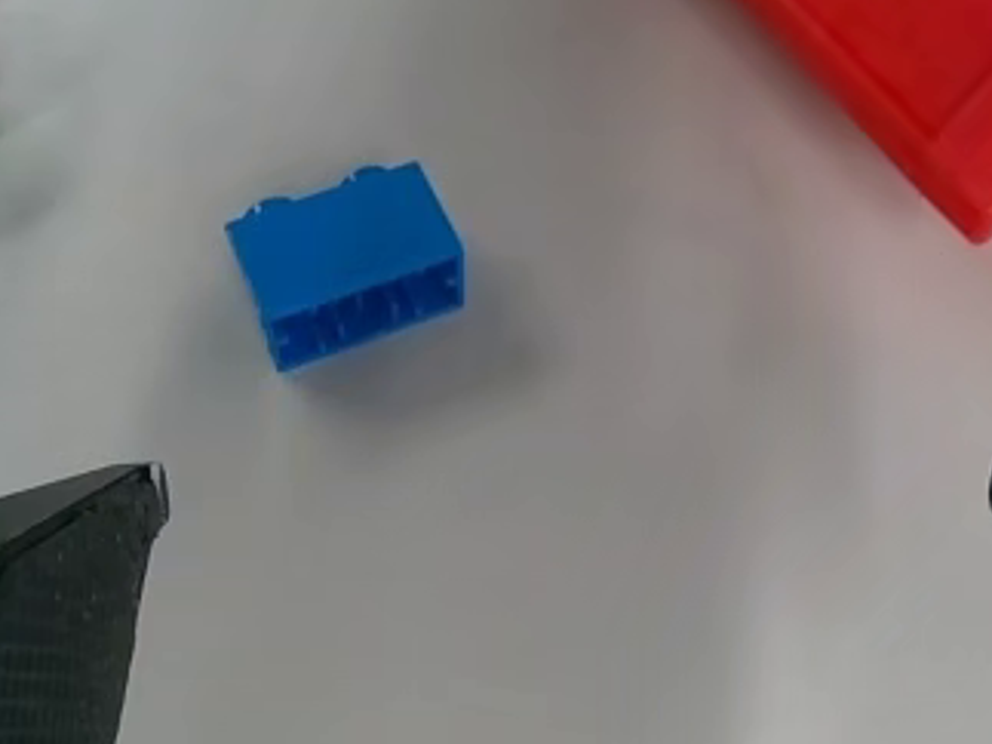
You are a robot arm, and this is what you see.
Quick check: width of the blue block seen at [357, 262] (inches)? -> 1.3
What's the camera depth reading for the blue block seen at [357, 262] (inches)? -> 7.4
